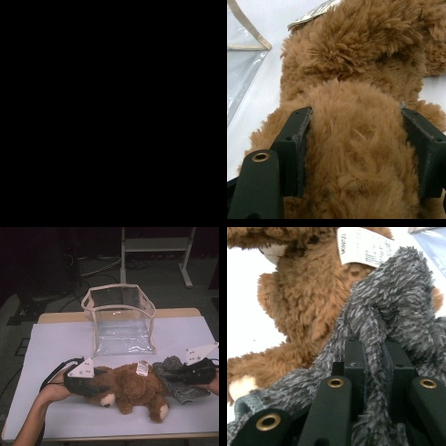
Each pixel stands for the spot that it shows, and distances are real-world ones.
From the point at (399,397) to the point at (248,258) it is 316 millimeters.
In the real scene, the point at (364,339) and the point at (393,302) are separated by 23 millimeters, point to point.
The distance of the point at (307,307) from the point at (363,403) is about 95 millimeters.
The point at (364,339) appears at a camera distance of 91 millimeters.
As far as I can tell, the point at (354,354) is 82 millimeters from the camera.
